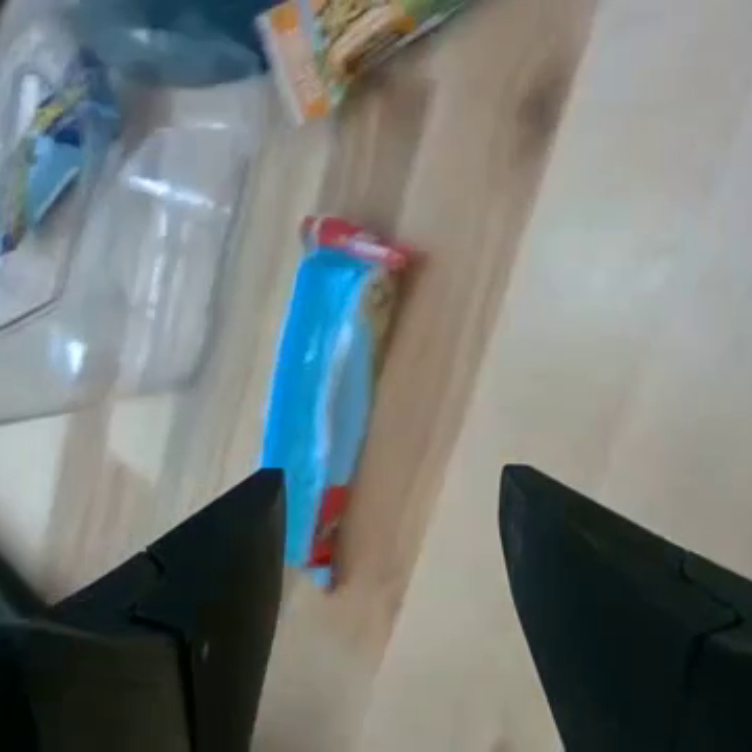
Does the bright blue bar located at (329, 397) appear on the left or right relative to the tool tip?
To line up with the bright blue bar located at (329, 397), the gripper must shift left.
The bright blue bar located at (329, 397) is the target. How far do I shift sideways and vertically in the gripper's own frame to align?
To line the gripper up with the bright blue bar located at (329, 397) in its own frame, it should move 1.2 cm to the left and 2.4 cm down.
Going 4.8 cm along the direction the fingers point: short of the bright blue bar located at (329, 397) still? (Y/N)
Y
